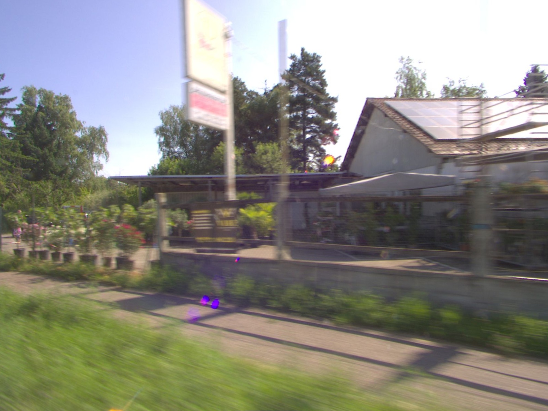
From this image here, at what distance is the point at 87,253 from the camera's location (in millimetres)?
9297

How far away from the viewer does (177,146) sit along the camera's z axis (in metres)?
46.2

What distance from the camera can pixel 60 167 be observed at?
43171mm

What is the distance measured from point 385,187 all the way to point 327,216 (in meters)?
2.84

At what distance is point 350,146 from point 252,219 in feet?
45.6

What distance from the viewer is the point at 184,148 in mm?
48245

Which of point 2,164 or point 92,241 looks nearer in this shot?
point 92,241

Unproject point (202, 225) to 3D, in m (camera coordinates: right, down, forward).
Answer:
(-1.48, 0.40, 6.94)

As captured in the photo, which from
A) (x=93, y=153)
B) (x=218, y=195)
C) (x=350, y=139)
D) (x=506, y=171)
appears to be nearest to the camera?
(x=506, y=171)

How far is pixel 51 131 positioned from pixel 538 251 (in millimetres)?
52765

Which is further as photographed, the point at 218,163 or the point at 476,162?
the point at 218,163

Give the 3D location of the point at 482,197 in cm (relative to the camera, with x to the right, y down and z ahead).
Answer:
(273, -10, 445)

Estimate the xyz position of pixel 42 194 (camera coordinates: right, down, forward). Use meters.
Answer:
(-19.27, -0.88, 27.74)

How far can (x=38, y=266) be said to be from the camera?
905cm

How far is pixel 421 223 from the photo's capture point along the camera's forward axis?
13667mm

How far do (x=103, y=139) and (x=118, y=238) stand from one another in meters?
48.9

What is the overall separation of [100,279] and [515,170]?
40.9 feet

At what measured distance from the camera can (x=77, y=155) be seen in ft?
154

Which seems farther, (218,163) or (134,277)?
(218,163)

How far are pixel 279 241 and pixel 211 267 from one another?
1696 mm

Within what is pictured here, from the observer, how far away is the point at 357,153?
1022 inches

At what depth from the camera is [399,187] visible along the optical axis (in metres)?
12.1

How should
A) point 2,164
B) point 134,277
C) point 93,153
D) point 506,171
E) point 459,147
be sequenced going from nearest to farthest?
point 134,277, point 506,171, point 459,147, point 2,164, point 93,153
